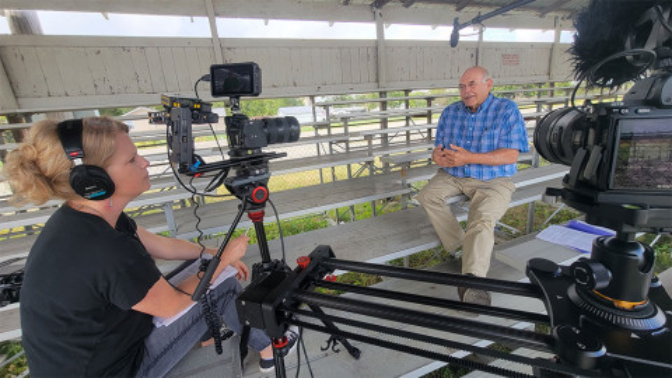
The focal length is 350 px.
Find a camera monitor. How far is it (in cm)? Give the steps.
Pixel: (235, 80)
Endpoints: (210, 79), (261, 79)
Span in pixels = 261 - 210 = 51 px
Physical span: about 12.5 cm
Depth = focal length * physical span / span in pixels = 350 * 12.5 / 51 = 85.8 cm
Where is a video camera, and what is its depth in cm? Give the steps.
Pixel: (235, 126)
Endpoints: (150, 114), (296, 140)
Span in pixels = sqrt((296 - 150)^2 + (140 - 114)^2) = 148 px
Physical span: about 36.5 cm
Depth = focal length * physical span / span in pixels = 350 * 36.5 / 148 = 86.3 cm
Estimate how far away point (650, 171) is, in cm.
48.4
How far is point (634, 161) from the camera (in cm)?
48.3
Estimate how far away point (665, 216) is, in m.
0.48
